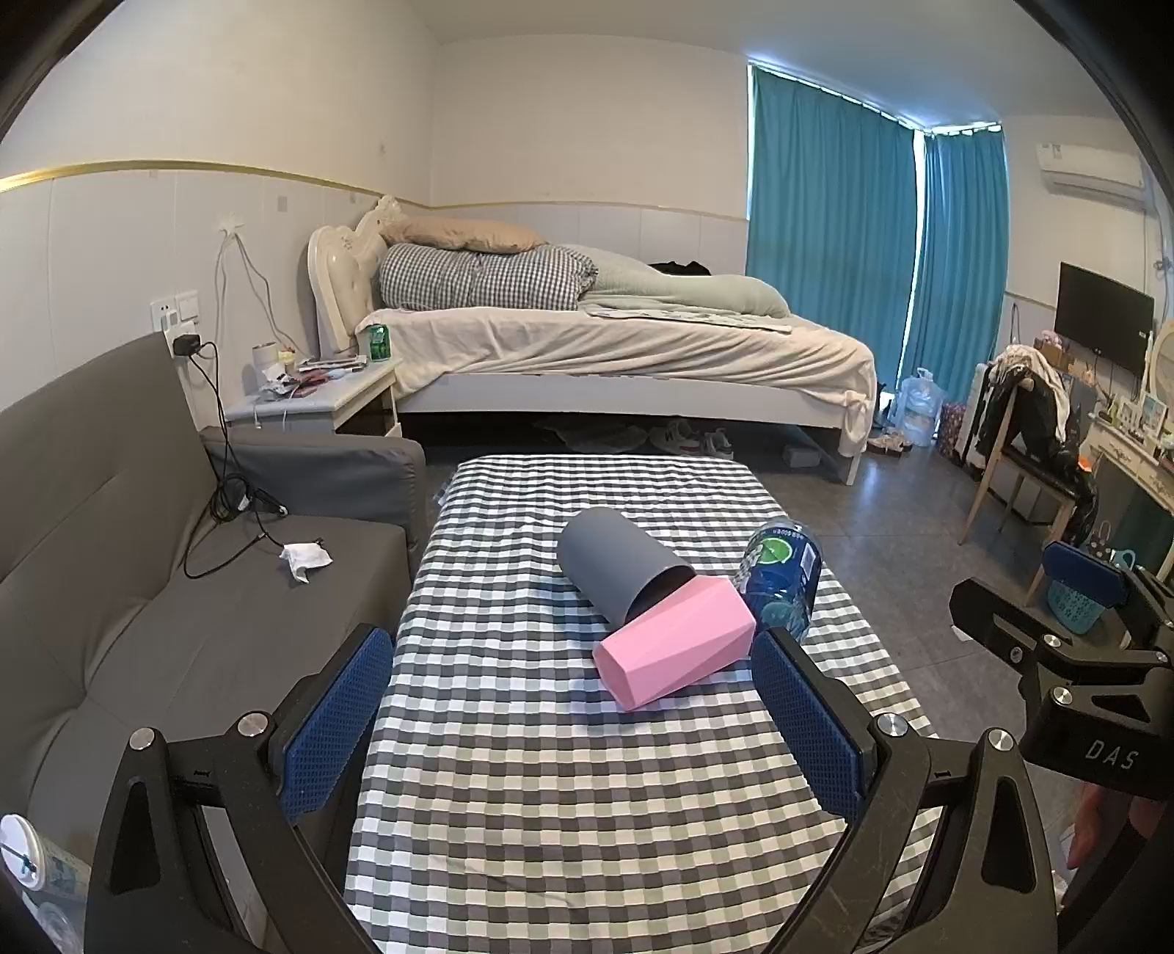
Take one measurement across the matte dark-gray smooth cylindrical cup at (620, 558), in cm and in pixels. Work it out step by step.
Real size ≈ 6.6 cm
Edges: (583, 593), (647, 533)
Size in pixels = √((647 − 583)² + (593 − 533)²) = 88 px
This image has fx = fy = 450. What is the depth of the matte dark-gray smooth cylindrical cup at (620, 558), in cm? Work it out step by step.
Depth = focal length × real size / size in pixels = 450 × 6.6 / 88 = 33.8 cm
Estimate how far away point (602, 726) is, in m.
0.266
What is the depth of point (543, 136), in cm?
220.0
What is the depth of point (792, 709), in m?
0.085
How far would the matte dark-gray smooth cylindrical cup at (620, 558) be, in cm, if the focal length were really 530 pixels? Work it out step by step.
Depth = focal length × real size / size in pixels = 530 × 6.6 / 88 = 39.8 cm
